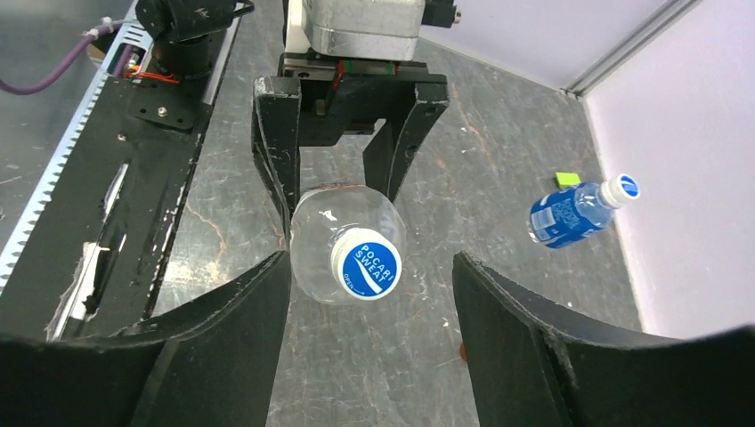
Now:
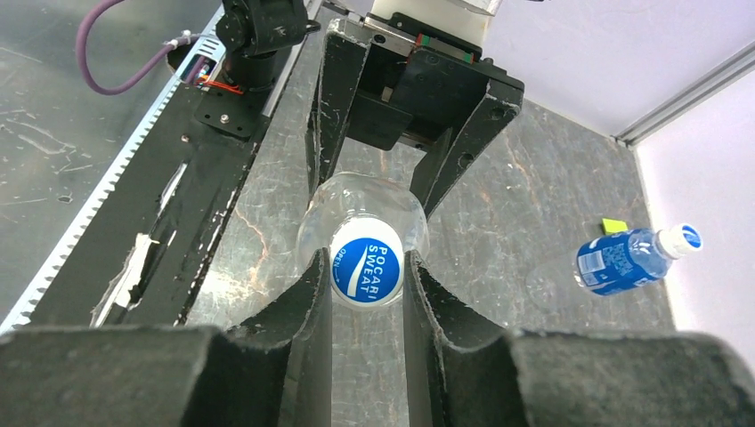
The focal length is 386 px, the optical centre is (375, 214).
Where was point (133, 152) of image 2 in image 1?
[65, 157]
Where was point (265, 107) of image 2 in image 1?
[205, 94]
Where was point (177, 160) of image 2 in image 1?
[116, 161]
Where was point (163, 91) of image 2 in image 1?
[90, 87]
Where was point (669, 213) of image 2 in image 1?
[616, 162]
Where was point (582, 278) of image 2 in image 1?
[536, 235]
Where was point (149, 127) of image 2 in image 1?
[79, 129]
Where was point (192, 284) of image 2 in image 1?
[151, 286]
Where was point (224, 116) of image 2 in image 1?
[162, 109]
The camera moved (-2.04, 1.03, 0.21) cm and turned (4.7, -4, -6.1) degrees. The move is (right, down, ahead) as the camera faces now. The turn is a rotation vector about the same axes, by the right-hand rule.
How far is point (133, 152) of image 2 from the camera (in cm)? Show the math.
Match in image 1: (65, 157)
Lens distortion: small
Without the rotation = (65, 157) rotated by (-4.7, 4, 6.1) degrees = (116, 162)
Disparity in x = 116 − 133 = -17 px
Pixels from centre = 116 − 375 = -259 px
Depth = (focal length × move right − pixels from centre × move ahead) / disparity = (386 × (-2.04) − (-259) × 0.21) / (-17) = (-787.44 − (-54.39)) / (-17) = -733.05 / (-17) = 43.1 cm
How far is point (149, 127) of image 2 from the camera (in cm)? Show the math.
Match in image 1: (79, 129)
Lens distortion: small
Without the rotation = (79, 129) rotated by (-4.7, 4, 6.1) degrees = (132, 137)
Disparity in x = 132 − 149 = -17 px
Pixels from centre = 132 − 375 = -243 px
Depth = (focal length × move right − pixels from centre × move ahead) / disparity = (386 × (-2.04) − (-243) × 0.21) / (-17) = (-787.44 − (-51.03)) / (-17) = -736.41 / (-17) = 43.3 cm
